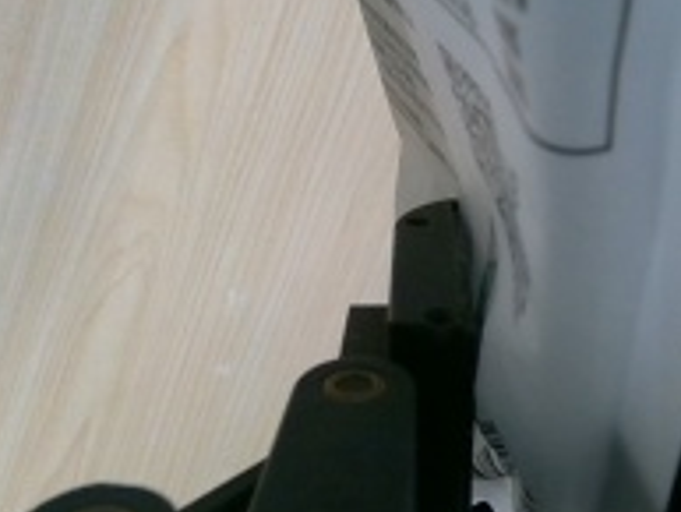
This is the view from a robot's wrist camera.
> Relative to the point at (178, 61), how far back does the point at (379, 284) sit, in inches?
10.1
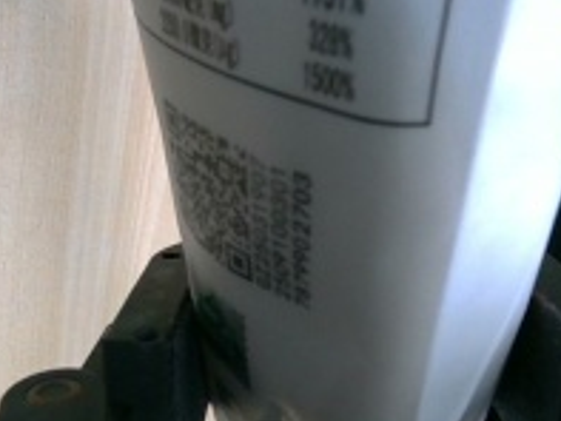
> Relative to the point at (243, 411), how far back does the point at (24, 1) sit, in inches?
3.8
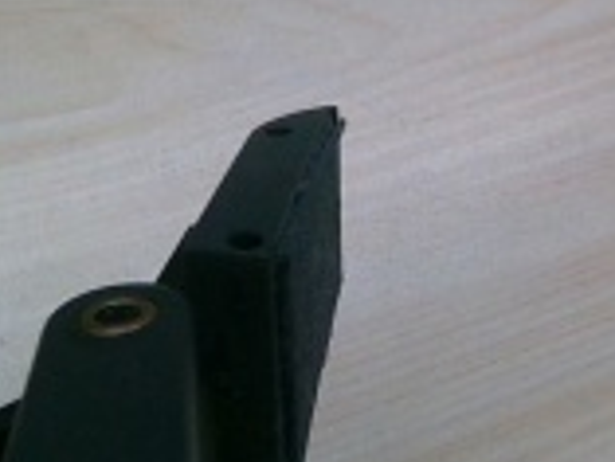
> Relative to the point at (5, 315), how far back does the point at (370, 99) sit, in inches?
1.3
